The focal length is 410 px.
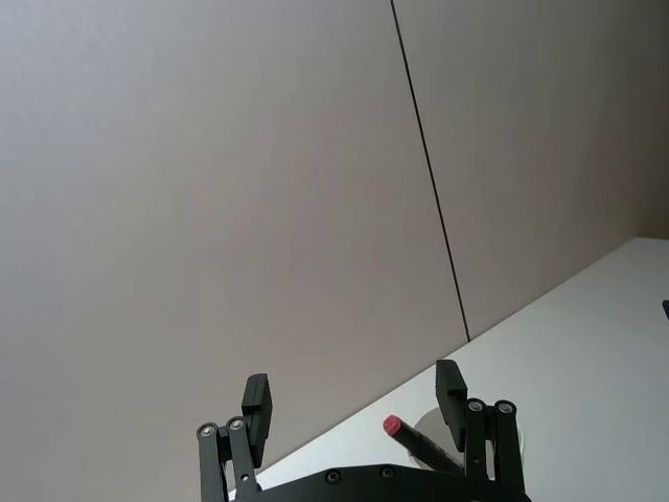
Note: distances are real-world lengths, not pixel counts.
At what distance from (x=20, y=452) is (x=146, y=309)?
0.16 meters

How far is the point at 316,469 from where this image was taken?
0.47 metres

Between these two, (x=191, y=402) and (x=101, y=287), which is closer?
(x=101, y=287)

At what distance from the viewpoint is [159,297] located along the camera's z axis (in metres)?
0.41

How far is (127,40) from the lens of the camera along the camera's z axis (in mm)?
372

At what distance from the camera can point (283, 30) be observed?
436 mm

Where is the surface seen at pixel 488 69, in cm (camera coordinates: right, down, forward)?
(21.0, -24.2, 56.5)

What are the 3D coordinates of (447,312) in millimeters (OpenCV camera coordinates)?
(162, 97, 598)

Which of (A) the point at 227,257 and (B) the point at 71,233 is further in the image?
(A) the point at 227,257

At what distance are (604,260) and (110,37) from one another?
808 millimetres

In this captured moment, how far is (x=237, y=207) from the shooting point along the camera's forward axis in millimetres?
440

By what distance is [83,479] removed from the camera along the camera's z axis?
1.317 ft

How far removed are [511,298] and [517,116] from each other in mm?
280

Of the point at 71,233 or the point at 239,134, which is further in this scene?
the point at 239,134

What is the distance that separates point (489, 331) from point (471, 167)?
252 mm

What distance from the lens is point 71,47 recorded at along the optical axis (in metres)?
0.35

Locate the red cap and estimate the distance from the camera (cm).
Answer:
(394, 427), 30.8 cm

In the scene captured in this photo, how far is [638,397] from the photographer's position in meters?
0.44
